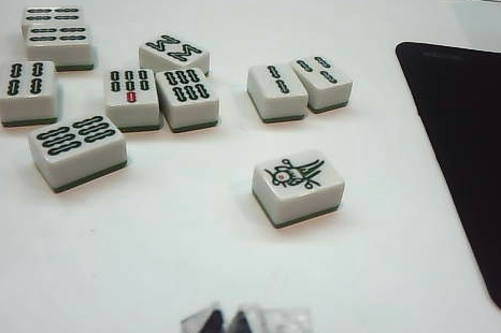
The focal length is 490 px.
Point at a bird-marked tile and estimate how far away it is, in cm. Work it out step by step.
Location: (297, 186)
Endpoints: (256, 199), (339, 174)
Span in pixels = sqrt((339 - 256)^2 + (199 - 174)^2) = 87 px
True span ≈ 4.8 cm
Distance = focal length * true span / span in pixels = 490 * 4.8 / 87 = 27.0 cm
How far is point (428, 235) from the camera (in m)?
0.28
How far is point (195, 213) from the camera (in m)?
0.27
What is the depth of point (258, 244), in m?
0.26
